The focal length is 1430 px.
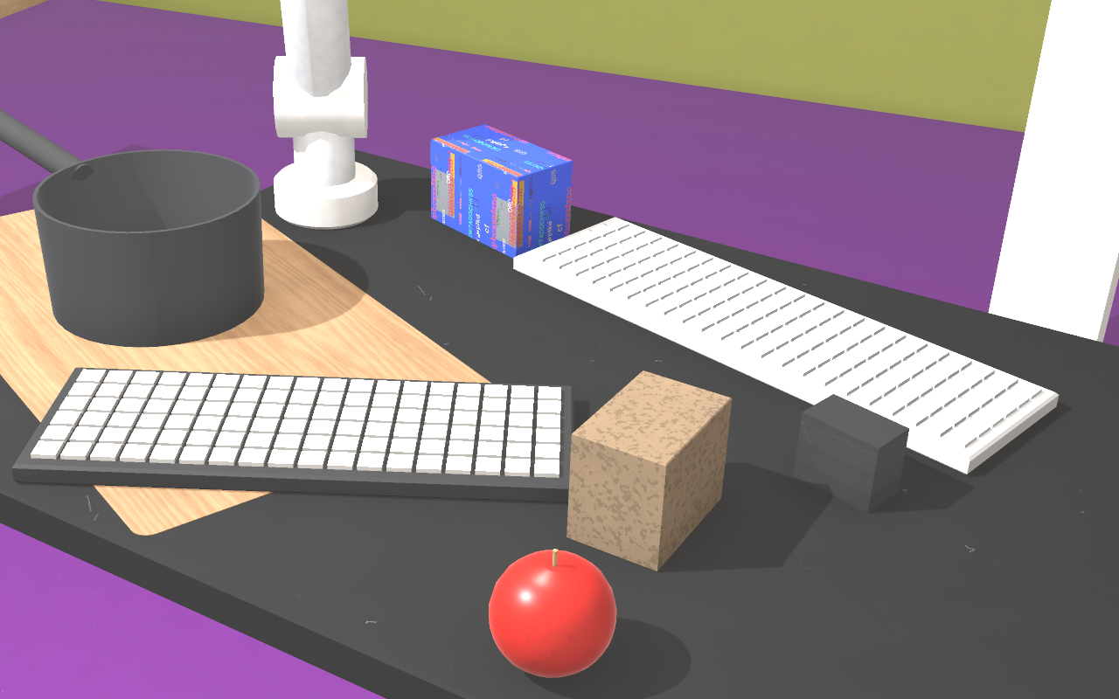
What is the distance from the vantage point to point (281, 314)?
1.134m

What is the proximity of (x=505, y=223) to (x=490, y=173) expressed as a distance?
0.045 metres

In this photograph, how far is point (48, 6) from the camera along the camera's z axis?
4766mm

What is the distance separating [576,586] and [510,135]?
0.631 metres

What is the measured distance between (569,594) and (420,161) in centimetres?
299.4

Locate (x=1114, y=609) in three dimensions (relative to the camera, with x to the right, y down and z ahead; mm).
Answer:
(328, 154, 843)

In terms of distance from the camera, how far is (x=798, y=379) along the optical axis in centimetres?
104.4

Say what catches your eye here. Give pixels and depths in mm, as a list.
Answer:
- pot (150,266): 1046 mm

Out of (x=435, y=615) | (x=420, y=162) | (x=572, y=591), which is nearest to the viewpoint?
(x=572, y=591)

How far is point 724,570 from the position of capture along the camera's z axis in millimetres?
862

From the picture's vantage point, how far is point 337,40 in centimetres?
119.6

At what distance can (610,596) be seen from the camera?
2.499ft

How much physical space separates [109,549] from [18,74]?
11.906ft

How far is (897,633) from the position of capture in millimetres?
817

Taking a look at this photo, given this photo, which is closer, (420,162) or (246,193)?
(246,193)

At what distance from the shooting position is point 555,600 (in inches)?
29.13

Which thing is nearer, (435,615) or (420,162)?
(435,615)

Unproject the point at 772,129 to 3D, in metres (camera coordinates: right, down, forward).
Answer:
(0.591, -0.610, 3.960)
